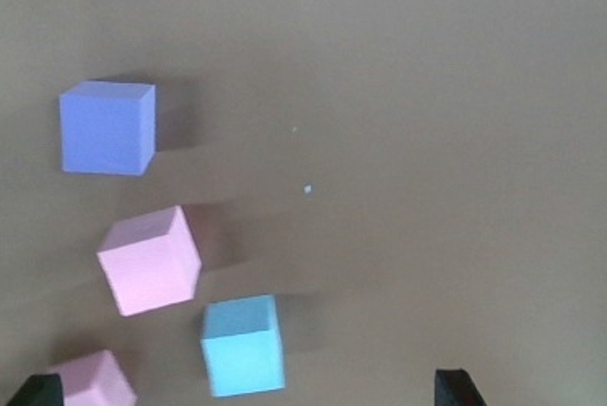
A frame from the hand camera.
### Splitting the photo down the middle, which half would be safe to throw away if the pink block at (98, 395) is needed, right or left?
right

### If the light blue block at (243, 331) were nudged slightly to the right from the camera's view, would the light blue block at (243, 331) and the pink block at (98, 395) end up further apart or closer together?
further apart

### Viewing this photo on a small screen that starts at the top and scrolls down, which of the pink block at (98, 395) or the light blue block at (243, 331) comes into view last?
the pink block

